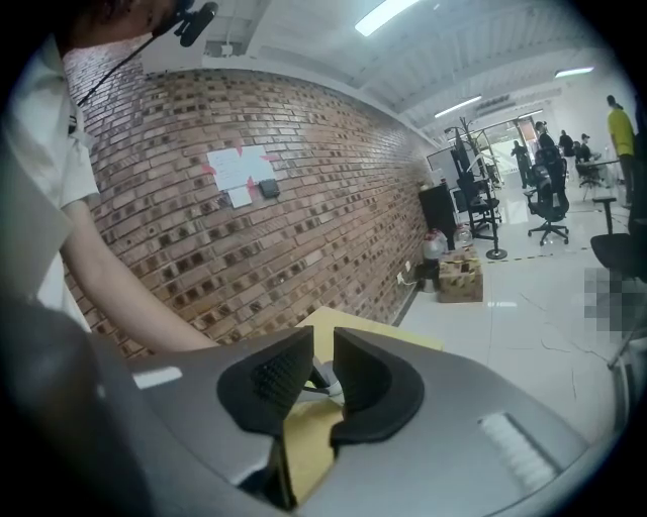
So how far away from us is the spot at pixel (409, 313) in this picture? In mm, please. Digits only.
1383
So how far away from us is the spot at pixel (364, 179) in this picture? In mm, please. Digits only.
1202
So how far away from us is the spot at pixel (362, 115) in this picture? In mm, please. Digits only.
1380
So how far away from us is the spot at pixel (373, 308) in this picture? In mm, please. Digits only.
1103
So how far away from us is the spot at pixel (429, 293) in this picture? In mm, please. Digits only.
1489
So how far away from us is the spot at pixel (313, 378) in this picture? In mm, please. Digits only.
266
